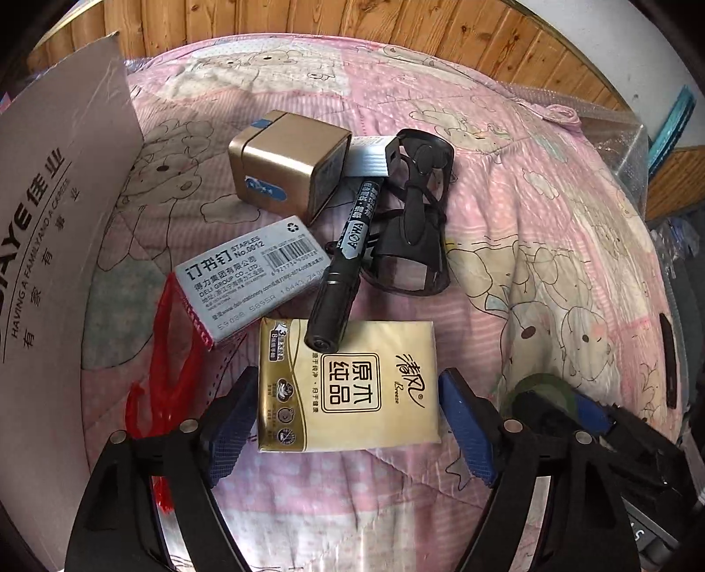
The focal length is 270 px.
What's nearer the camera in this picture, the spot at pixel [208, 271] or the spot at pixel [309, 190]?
the spot at pixel [208, 271]
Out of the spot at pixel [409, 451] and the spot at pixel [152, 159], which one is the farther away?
the spot at pixel [152, 159]
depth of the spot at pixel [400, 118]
23 cm
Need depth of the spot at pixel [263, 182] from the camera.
13 cm
